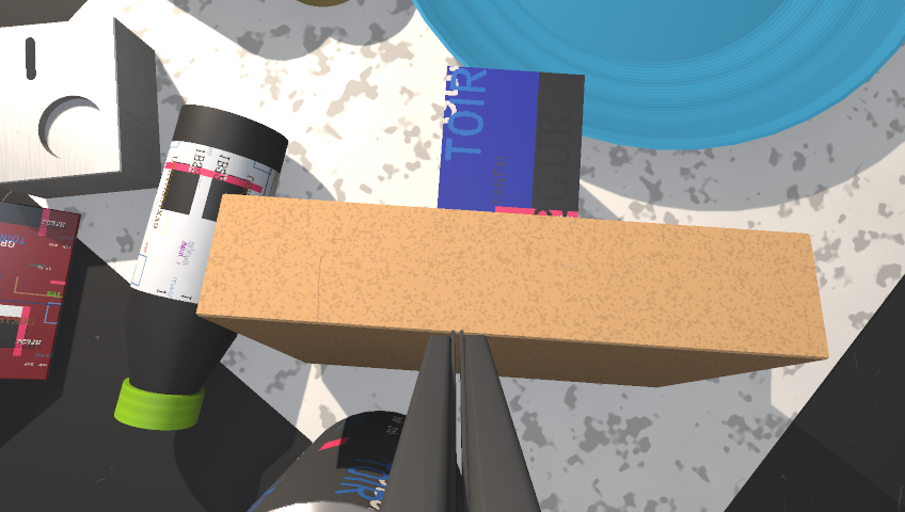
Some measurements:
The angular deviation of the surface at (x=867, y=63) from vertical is 54°.
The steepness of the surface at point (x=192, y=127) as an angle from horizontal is 18°.
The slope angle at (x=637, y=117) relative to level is 24°.
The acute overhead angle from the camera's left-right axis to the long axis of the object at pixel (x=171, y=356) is 77°.
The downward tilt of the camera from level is 85°.
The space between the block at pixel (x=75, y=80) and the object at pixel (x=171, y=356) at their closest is 0.015 metres.
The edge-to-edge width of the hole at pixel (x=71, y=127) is 0.027 metres.
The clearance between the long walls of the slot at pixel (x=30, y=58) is 0.004 metres.
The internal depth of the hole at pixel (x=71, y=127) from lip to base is 0.003 metres.
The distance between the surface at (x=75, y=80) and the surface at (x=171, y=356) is 0.122 metres.
